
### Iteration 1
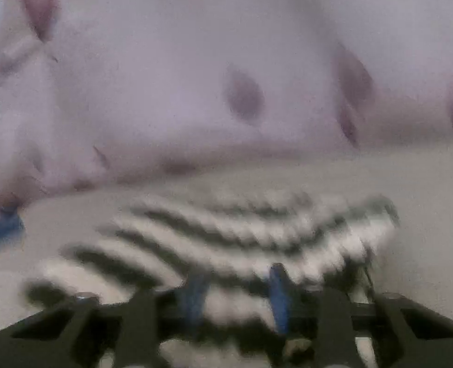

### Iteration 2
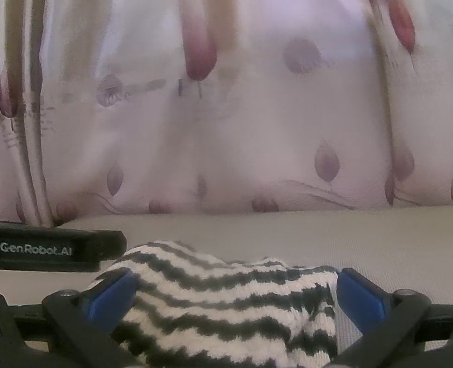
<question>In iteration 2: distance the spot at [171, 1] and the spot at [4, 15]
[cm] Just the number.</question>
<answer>53.2</answer>
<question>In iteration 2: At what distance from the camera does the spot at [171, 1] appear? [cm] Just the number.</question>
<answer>70.9</answer>
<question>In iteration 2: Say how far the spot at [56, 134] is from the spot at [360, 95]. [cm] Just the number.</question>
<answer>72.5</answer>
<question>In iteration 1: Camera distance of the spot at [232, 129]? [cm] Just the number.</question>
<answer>50.6</answer>
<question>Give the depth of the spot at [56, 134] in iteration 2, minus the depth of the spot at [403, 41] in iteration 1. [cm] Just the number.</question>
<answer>46.8</answer>
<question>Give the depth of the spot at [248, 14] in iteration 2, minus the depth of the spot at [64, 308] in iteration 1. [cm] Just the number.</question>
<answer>58.2</answer>
